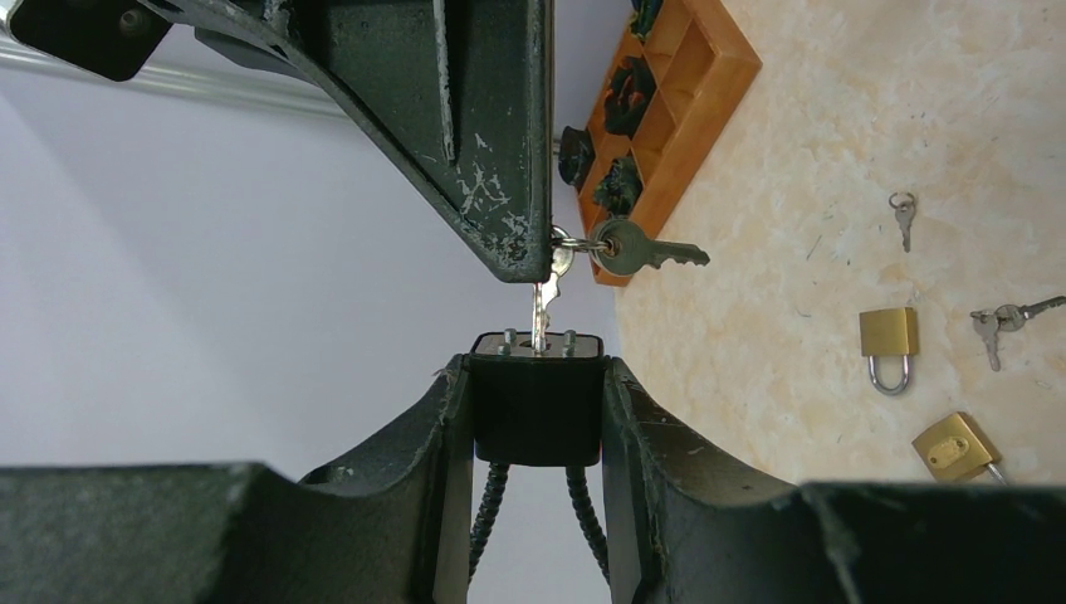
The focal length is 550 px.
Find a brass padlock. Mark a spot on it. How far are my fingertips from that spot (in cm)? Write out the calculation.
Where the fingertips would meet: at (541, 372), depth ≈ 14.9 cm
Brass padlock: at (886, 326), depth ≈ 36.1 cm
Ahead = object depth − fingertip depth = 36.1 − 14.9 = 21.2 cm
Right of the fingertips ≈ 23.1 cm
Down from the fingertips ≈ -0.3 cm
Total distance = √(ahead² + right² + down²) = √(21.2² + 23.1² + (-0.3)²) = 31.4 cm
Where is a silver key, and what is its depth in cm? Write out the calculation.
Location: (904, 206)
Edges: (902, 193), (902, 246)
Span in the image = 246 − 193 = 53 px
Physical span ≈ 3.6 cm
Distance = focal length × physical span ÷ span in the image = 550 × 3.6 ÷ 53 = 37.4 cm
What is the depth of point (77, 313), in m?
0.635
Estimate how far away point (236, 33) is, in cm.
13.2
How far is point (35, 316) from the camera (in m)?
0.623
